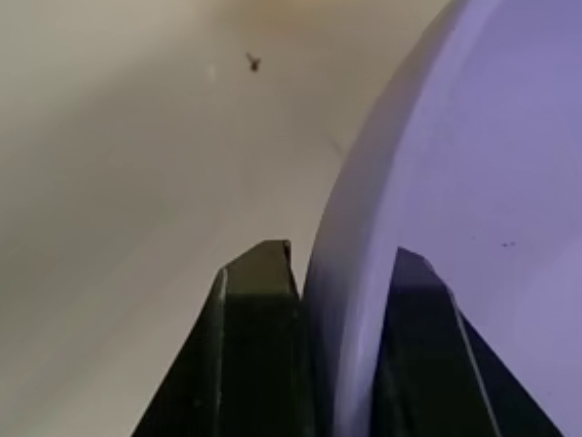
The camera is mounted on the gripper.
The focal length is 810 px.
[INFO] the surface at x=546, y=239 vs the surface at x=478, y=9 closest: the surface at x=478, y=9
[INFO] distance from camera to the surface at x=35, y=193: 21.7 cm
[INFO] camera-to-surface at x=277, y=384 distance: 6.5 cm
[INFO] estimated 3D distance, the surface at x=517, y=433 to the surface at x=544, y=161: 7.0 cm
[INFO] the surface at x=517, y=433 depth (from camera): 6.5 cm
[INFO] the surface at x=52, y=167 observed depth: 21.9 cm
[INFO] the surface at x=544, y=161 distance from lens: 12.6 cm
